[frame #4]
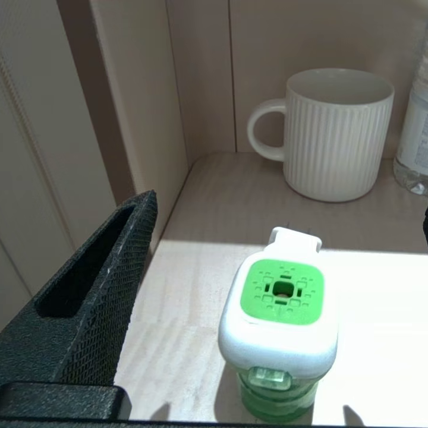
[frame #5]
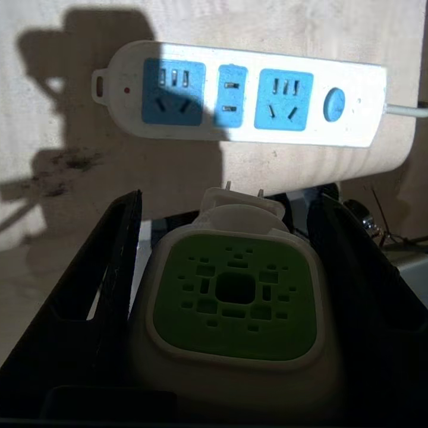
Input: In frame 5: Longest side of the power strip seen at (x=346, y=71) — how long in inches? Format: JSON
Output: {"estimate_in": 7.3}
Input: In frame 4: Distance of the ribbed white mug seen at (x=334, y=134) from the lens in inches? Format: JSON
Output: {"estimate_in": 12.7}
